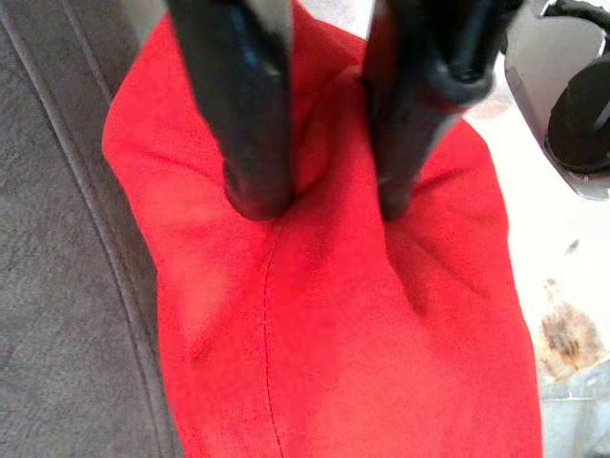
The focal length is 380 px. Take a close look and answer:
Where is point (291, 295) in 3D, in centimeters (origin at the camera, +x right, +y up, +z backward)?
(-0.4, -1.4, -7.9)

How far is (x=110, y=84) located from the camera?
0.179 m

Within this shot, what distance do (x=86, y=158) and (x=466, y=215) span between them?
150mm

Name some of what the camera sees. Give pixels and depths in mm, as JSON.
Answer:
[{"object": "pillow", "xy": [334, 363], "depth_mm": 74}]

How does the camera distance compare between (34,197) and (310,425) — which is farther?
(34,197)

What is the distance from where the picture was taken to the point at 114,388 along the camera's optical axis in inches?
6.31

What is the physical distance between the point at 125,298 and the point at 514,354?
14.8 cm

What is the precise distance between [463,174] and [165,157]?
0.296 ft

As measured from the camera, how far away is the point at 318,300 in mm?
74

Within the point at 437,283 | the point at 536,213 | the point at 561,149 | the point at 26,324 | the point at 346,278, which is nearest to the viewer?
the point at 346,278

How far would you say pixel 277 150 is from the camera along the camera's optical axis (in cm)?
6.3

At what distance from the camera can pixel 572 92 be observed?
28.7 cm

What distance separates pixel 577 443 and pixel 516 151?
0.647 metres

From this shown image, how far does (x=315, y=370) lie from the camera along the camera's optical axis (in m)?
0.075

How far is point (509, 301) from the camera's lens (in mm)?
115

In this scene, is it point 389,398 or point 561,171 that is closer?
point 389,398

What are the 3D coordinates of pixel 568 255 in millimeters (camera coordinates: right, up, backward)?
(452, -46, -657)

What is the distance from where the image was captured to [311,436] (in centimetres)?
7.4
